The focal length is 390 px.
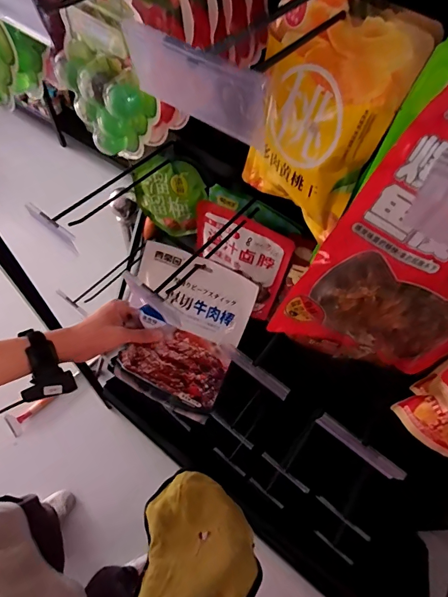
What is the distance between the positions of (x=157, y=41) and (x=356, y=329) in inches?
12.41

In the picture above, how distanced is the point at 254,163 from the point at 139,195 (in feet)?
1.117

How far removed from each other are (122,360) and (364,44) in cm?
53.2

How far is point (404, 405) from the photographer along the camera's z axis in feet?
2.344

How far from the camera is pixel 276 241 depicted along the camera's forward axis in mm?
654

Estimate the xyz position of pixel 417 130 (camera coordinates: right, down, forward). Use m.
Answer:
(0.133, -0.116, 0.271)

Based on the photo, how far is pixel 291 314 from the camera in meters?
0.419

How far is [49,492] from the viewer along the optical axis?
1.492m

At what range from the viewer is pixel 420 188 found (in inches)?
11.73

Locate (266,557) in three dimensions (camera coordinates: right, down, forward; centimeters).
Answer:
(19.3, 117.0, 177.2)

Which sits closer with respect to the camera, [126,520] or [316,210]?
[316,210]

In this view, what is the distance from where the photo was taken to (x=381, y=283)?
36.3 cm

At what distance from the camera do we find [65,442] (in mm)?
1570

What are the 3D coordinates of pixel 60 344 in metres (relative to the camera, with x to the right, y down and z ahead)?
(-0.232, 0.065, 0.549)

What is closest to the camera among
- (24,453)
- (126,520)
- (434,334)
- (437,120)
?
(437,120)

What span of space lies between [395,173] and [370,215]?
38 millimetres

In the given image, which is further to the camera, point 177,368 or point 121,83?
point 177,368

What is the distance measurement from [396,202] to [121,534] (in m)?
1.496

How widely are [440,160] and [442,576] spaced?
137.1 centimetres

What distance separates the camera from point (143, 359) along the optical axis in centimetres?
63.0

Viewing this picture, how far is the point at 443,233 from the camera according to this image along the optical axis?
0.311 meters

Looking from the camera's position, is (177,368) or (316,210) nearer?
(316,210)

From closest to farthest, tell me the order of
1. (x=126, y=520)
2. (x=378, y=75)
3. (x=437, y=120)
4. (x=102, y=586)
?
(x=437, y=120) < (x=378, y=75) < (x=102, y=586) < (x=126, y=520)
